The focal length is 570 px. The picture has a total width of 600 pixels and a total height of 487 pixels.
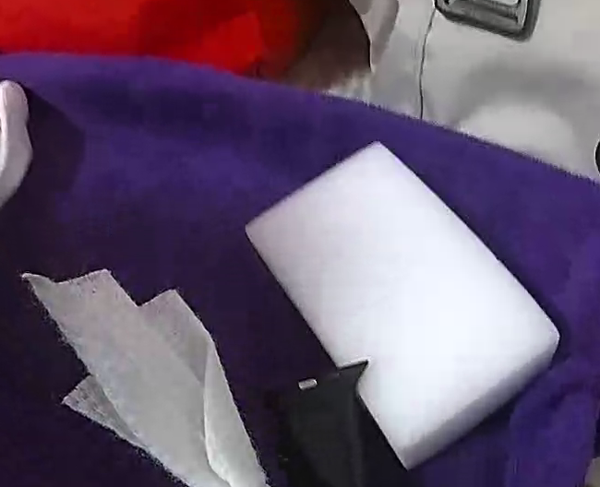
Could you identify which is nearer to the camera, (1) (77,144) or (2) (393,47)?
(2) (393,47)

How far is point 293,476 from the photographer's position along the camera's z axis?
0.13 meters

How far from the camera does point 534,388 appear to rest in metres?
0.14

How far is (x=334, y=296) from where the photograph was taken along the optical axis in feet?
0.48

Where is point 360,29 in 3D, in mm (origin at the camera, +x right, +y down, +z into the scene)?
(32, -111, 277)

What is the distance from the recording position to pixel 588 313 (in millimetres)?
140

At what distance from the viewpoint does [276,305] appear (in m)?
0.18

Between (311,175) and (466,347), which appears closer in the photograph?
(466,347)

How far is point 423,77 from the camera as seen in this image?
19.3cm

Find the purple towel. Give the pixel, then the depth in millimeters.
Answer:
(139, 193), 215 millimeters

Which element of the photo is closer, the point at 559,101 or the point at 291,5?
the point at 559,101

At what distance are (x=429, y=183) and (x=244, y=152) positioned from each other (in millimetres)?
71

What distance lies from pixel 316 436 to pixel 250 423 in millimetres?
25

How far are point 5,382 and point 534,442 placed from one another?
0.16 metres

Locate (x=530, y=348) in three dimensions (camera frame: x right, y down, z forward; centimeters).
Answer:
(5.5, 2.2, 12.6)

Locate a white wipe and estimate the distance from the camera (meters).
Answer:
(177, 386), 0.123 meters

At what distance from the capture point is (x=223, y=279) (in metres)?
0.19

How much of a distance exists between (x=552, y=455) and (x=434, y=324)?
0.143 feet

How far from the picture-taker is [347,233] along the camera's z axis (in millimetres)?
154
